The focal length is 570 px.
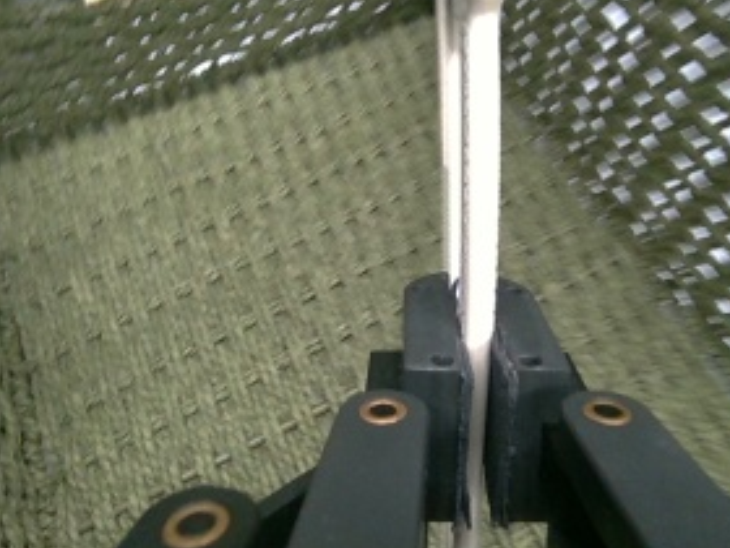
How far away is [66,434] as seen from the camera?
21.9 centimetres

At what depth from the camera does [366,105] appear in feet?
0.939

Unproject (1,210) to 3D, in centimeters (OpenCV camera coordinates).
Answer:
(-16.3, -2.9, 26.7)

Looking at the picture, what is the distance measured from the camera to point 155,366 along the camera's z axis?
22.9 cm

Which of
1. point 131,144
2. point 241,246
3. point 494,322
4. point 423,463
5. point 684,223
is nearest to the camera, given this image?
point 423,463

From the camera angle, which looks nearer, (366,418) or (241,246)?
(366,418)

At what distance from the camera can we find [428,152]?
0.890ft

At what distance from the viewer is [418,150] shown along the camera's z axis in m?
0.273

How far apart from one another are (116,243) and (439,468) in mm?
216

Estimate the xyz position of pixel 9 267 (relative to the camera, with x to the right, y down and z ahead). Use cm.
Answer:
(-15.2, -0.3, 25.3)

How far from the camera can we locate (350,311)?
0.236 metres

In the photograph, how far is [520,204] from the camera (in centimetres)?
25.6

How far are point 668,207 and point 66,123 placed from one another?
274 mm

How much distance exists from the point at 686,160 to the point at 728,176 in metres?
0.018

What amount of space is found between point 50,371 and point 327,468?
0.207 m

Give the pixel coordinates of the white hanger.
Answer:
(481, 173)

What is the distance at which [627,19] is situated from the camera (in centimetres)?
19.3

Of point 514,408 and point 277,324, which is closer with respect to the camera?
point 514,408
